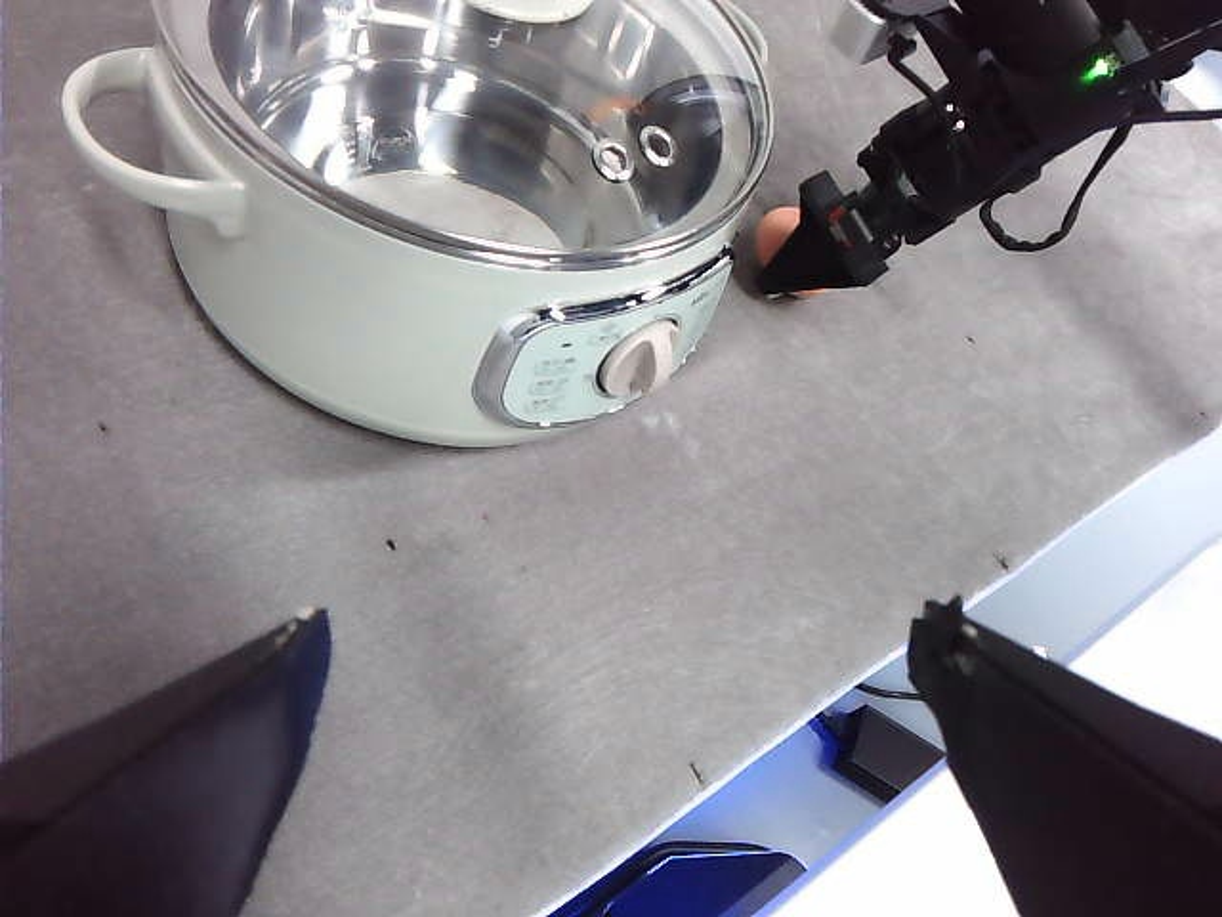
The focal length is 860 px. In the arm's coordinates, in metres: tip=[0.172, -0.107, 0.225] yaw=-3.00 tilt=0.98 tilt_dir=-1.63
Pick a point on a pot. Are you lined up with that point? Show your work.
Pot: at (520, 266)
Where the gripper would land if lowered vertically: (450, 870)
Error right in the image ≈ -0.011 m (measured parallel to the ground, though from here the point appears right of the landing spot)
Error up in the image ≈ 0.163 m
Image right, in the arm's axes = (cos(yaw), sin(yaw)) = (cos(-3.00), sin(-3.00)) = (-0.990, -0.141)
Image up, in the arm's axes = (-sin(yaw), cos(yaw)) = (0.141, -0.990)
Move = error right · image right + error up · image up = -0.011 · (-0.990, -0.141) + 0.163 · (0.141, -0.990) = (0.034, -0.160) m
Target = tip + move = (0.172, -0.107) + (0.034, -0.160) = (0.206, -0.267) m
Length of the move = √(0.034² + (-0.160)²) = 0.164 m
Lined up (within 0.02 m)? 0.164 ≥ 0.02, so no
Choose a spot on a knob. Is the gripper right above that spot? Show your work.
Knob: at (638, 363)
Where the gripper would land if lowered vertically: (450, 870)
Error right in the image ≈ 0.046 m
Error up in the image ≈ 0.174 m
Image right, in the arm's axes = (cos(yaw), sin(yaw)) = (cos(-3.00), sin(-3.00)) = (-0.990, -0.141)
Image up, in the arm's axes = (-sin(yaw), cos(yaw)) = (0.141, -0.990)
Move = error right · image right + error up · image up = 0.046 · (-0.990, -0.141) + 0.174 · (0.141, -0.990) = (-0.021, -0.179) m
Target = tip + move = (0.172, -0.107) + (-0.021, -0.179) = (0.151, -0.286) m
Length of the move = √((-0.021)² + (-0.179)²) = 0.180 m
Lined up (within 0.02 m)? 0.180 ≥ 0.02, so no
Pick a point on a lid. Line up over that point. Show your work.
Lid: at (596, 138)
Where the gripper would land if lowered vertically: (450, 870)
Error right in the image ≈ 0.029 m
Error up in the image ≈ 0.327 m
Image right, in the arm's axes = (cos(yaw), sin(yaw)) = (cos(-3.00), sin(-3.00)) = (-0.990, -0.141)
Image up, in the arm's axes = (-sin(yaw), cos(yaw)) = (0.141, -0.990)
Move = error right · image right + error up · image up = 0.029 · (-0.990, -0.141) + 0.327 · (0.141, -0.990) = (0.017, -0.328) m
Target = tip + move = (0.172, -0.107) + (0.017, -0.328) = (0.189, -0.435) m
Length of the move = √(0.017² + (-0.328)²) = 0.328 m
Lined up already (within 0.02 m)? 0.328 ≥ 0.02, so no
